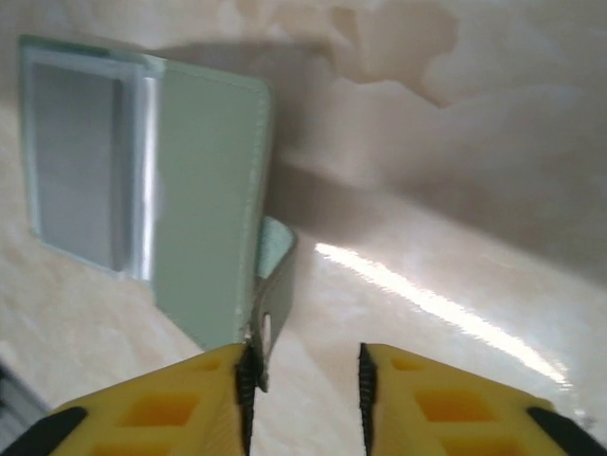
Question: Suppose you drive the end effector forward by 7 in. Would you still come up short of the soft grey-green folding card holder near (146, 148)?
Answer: no

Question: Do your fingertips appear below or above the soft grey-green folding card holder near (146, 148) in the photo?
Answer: below

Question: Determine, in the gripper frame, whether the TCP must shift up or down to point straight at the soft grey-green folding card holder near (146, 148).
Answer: up

